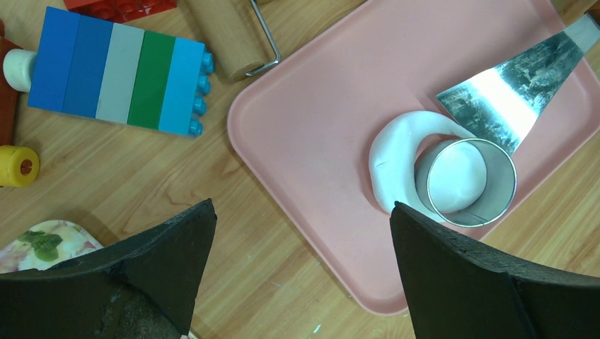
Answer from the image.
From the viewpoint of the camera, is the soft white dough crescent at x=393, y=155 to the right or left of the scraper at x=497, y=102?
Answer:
Left.
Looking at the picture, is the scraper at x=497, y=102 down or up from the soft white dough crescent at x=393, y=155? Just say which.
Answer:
Up.
